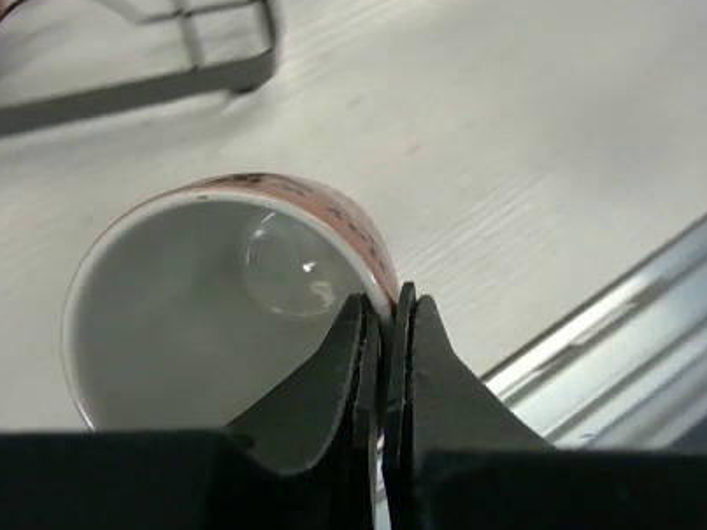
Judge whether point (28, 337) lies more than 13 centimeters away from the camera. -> yes
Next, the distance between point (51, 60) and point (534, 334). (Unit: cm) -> Around 25.3 centimeters, point to point.
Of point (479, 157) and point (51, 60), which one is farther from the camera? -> The more distant is point (479, 157).
